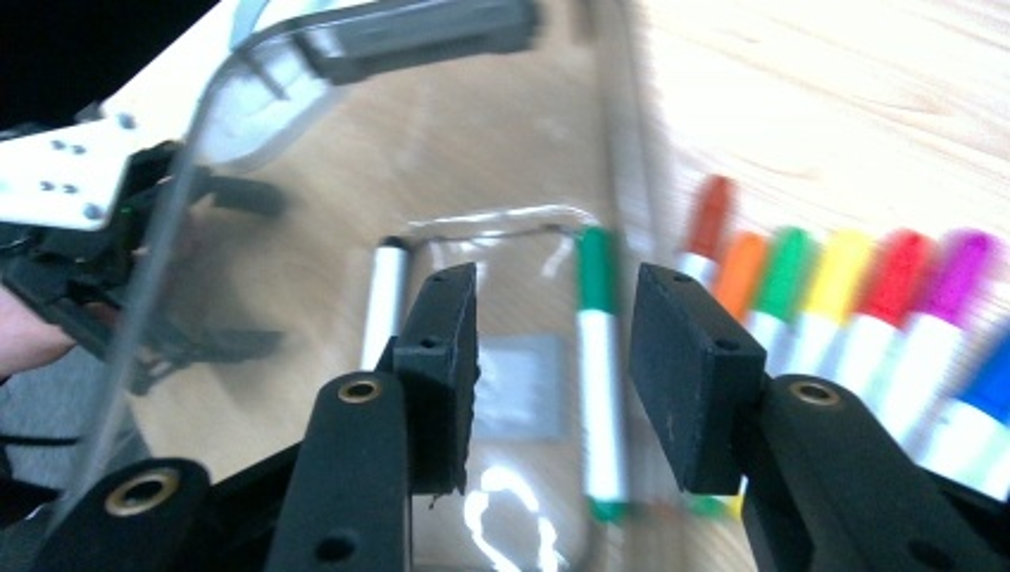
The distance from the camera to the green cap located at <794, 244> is 23.2 centimetres.
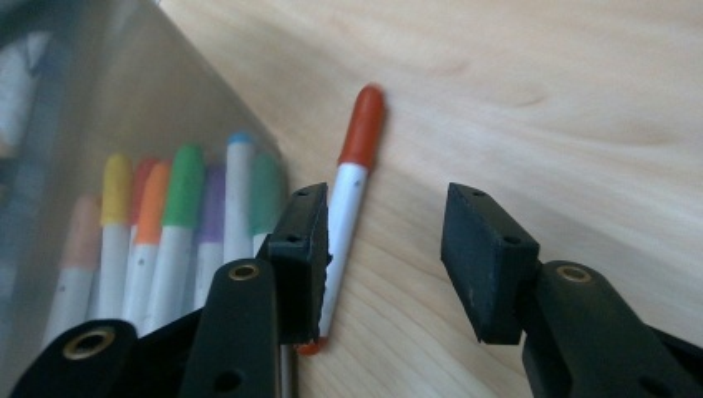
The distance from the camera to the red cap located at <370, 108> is 18.3 centimetres.
